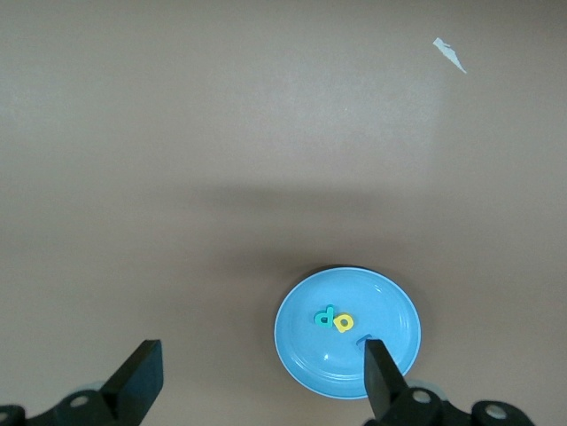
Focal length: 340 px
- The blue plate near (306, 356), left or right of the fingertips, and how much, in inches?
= right by 1.5
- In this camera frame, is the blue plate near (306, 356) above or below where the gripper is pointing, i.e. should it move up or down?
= down
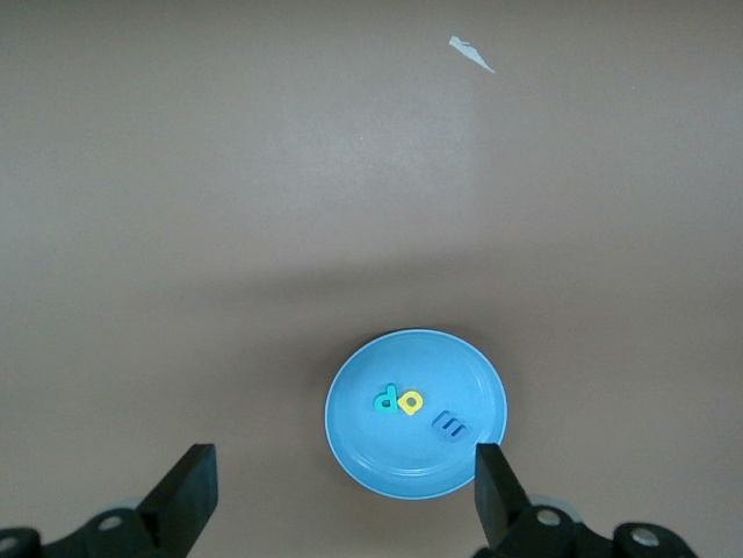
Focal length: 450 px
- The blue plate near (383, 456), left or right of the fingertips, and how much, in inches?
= right by 0.8
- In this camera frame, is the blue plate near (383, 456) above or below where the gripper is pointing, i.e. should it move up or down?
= down
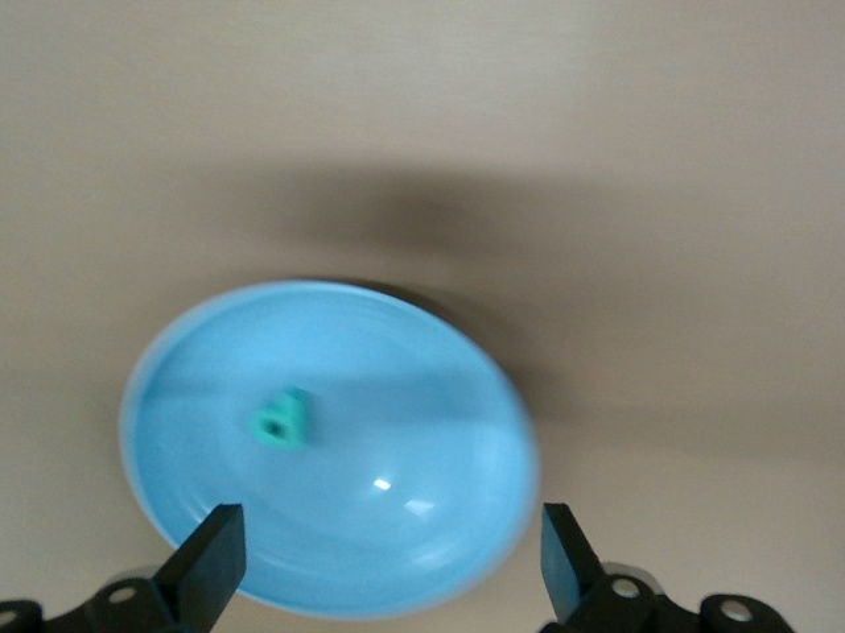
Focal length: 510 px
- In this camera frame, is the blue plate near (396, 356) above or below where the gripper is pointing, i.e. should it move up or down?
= up
